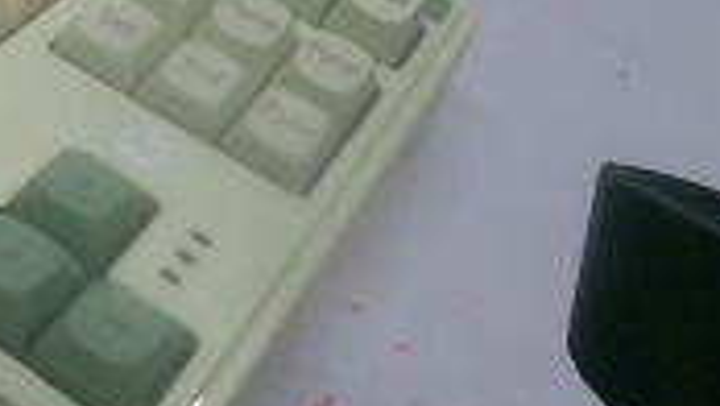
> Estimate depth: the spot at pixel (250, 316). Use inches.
5.7 inches
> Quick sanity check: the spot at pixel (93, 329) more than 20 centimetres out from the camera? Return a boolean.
false
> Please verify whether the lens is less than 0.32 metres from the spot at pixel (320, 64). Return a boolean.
true
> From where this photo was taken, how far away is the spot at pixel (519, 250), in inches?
8.6 inches
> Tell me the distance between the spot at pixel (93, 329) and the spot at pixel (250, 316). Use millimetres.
29 millimetres
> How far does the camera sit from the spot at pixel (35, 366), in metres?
0.124 metres
